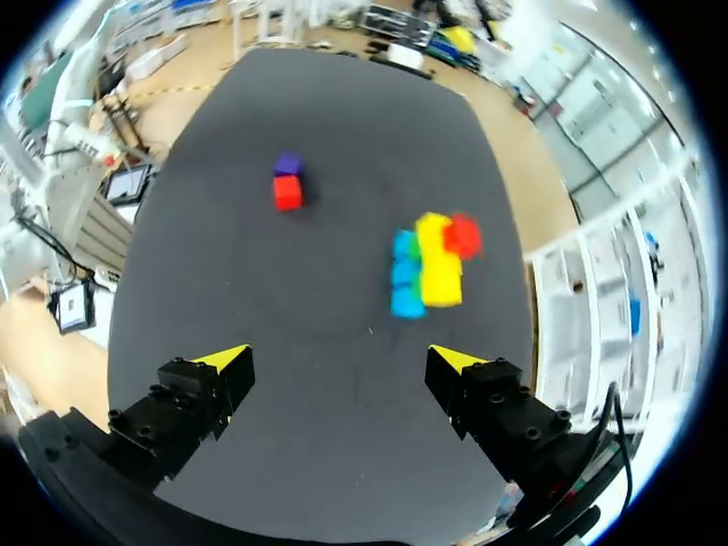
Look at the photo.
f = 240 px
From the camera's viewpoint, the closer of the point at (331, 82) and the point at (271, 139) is the point at (271, 139).
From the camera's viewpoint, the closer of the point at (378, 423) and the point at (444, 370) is the point at (444, 370).
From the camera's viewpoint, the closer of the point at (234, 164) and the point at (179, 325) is the point at (179, 325).
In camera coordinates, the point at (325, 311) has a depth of two hundred seventy-seven millimetres.
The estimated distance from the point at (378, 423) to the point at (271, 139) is four hundred thirty-eight millimetres.
